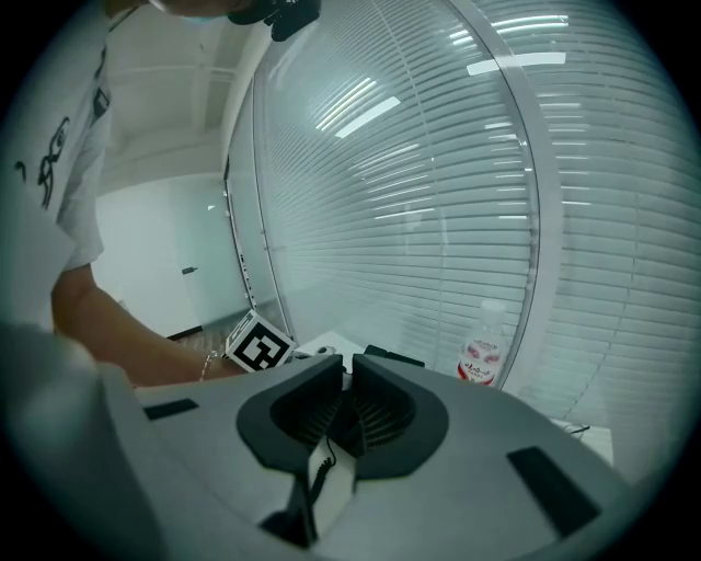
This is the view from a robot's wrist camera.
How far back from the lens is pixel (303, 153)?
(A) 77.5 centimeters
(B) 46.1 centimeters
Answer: (B)
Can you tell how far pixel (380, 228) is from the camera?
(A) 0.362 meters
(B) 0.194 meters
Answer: (A)
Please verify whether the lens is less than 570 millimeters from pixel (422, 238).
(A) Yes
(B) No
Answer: (A)
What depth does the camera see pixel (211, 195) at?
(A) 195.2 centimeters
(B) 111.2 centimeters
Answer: (A)
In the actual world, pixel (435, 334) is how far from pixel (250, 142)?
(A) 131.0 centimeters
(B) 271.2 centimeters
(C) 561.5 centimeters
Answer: (A)
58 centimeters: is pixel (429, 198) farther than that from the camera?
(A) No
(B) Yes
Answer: (A)
